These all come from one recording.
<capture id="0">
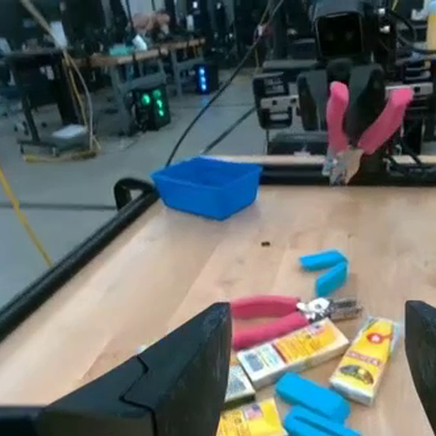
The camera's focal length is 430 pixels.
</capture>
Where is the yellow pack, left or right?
right

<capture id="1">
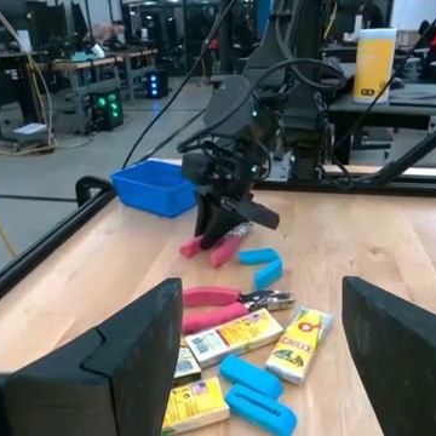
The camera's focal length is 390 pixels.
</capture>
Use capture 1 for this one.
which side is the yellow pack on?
right

